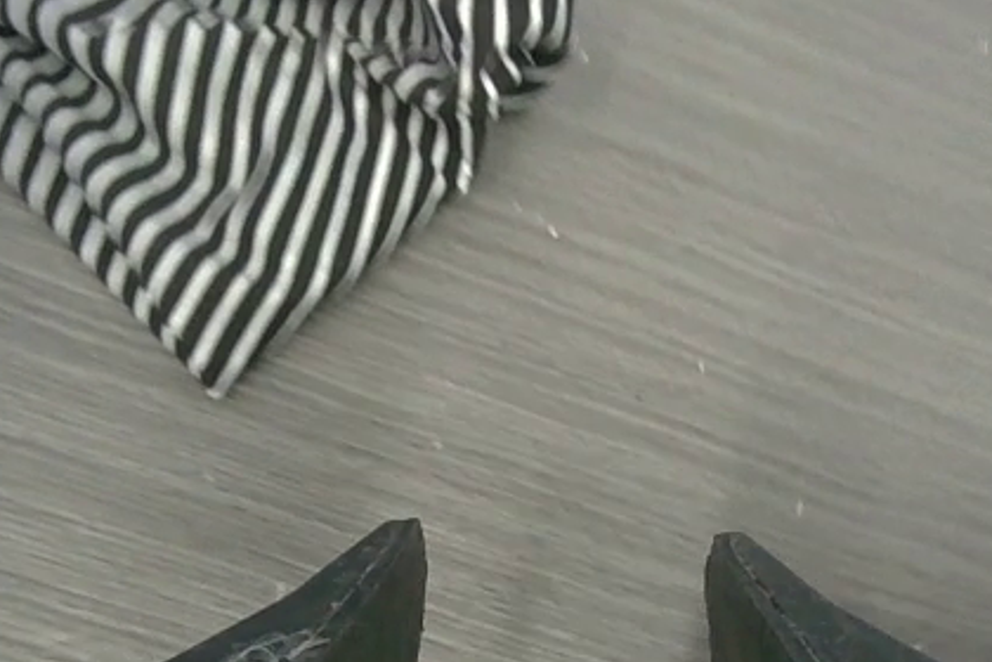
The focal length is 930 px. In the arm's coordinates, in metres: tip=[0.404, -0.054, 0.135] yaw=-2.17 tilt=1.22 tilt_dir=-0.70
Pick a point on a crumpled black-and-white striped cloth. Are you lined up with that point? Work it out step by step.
Crumpled black-and-white striped cloth: pixel (239, 76)
Spot straight below the gripper: (451, 627)
Gap right in the picture ≈ -0.073 m
Gap up in the picture ≈ 0.149 m
Picture right, in the arm's axes = (cos(yaw), sin(yaw)) = (cos(-2.17), sin(-2.17)) = (-0.564, -0.826)
Picture up, in the arm's axes = (-sin(yaw), cos(yaw)) = (0.826, -0.564)
Move = gap right * picture right + gap up * picture up = -0.073 * (-0.564, -0.826) + 0.149 * (0.826, -0.564) = (0.164, -0.024) m
Goal = tip + move = (0.404, -0.054) + (0.164, -0.024) = (0.568, -0.078) m
Length of the move = sqrt(0.164^2 + (-0.024)^2) = 0.166 m
Lined up (within 0.02 m)? 0.166 >= 0.02, so no
